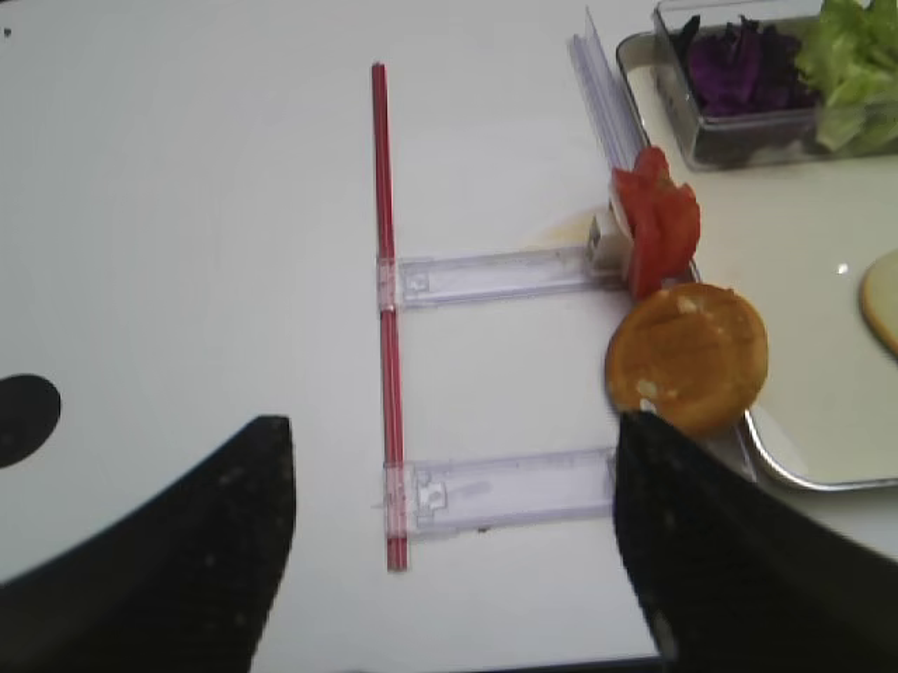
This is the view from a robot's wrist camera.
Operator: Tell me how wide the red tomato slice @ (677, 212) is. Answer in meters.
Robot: Approximately 0.021m.
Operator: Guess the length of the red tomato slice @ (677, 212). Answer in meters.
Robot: Approximately 0.047m.
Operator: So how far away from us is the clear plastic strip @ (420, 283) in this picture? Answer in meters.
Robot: Approximately 0.438m.
